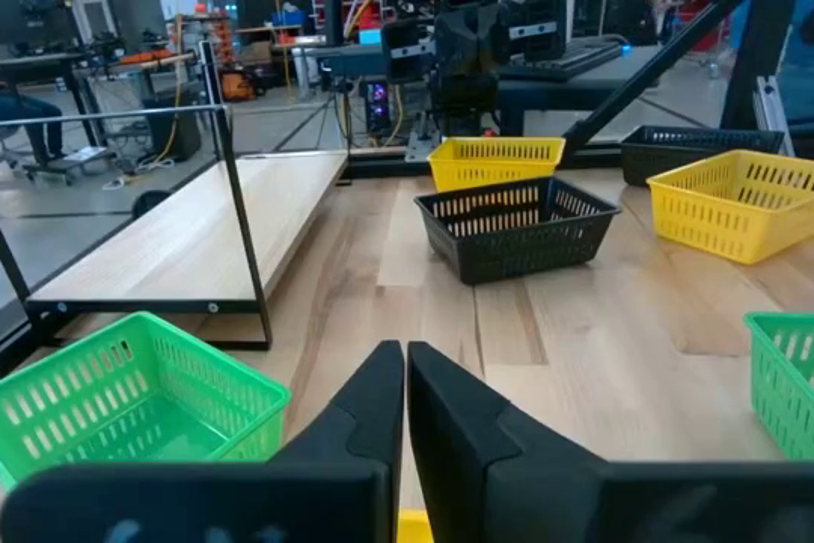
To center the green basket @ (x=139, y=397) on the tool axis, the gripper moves 6.4 inches to the left and 5.4 inches down.
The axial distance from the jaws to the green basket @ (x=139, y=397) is 7.4 inches.
